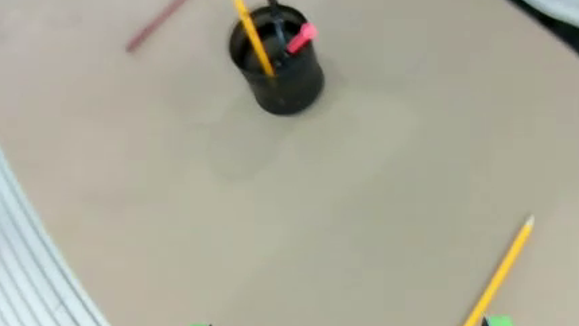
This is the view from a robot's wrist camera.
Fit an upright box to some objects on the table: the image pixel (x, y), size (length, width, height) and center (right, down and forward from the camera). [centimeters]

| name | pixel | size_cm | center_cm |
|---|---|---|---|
| black pencil cup | [298, 81] | [9.2, 7.9, 9.2] | [-1.1, -10.4, 51.3] |

